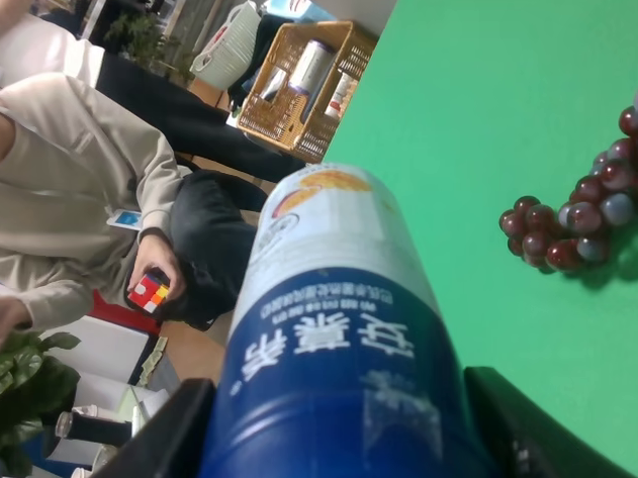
Query: Which one is closer to the lens, the surface at (210,49) or the surface at (22,196), in this image?
Result: the surface at (22,196)
Query: depth of the surface at (178,25)
Result: ~3.05 m
Query: Is it the surface at (104,19) or the surface at (445,177) that's closer to the camera?
Result: the surface at (445,177)
Query: What is the distance between the camera and the surface at (114,14)?
Result: ~2.92 m
Query: Report the point-to-point distance between the surface at (210,49) and the surface at (114,14).
Result: ~1.94 m
Query: depth of the surface at (137,339)
Result: ~2.69 m
